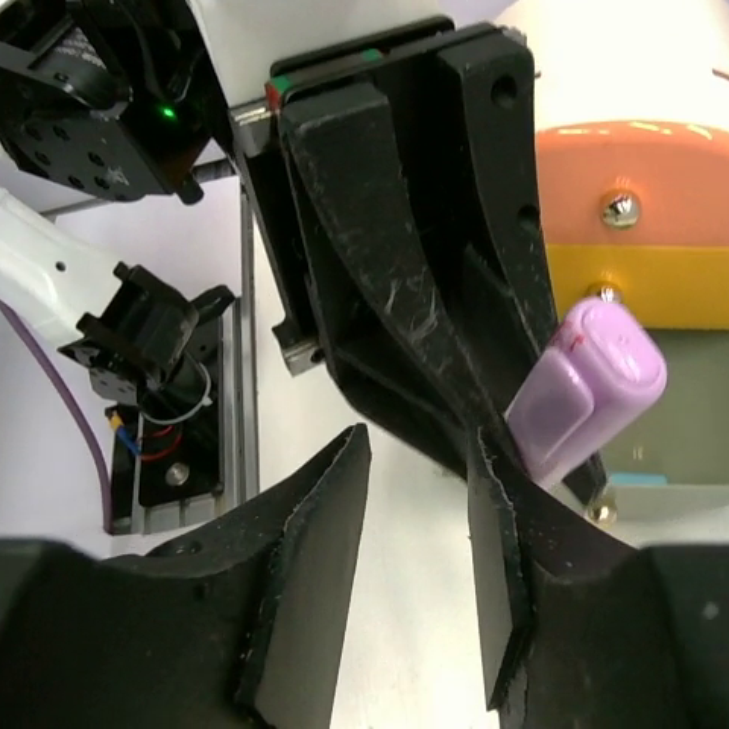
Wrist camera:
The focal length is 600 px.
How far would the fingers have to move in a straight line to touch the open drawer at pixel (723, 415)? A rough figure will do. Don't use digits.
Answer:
Three hundred thirty-five millimetres
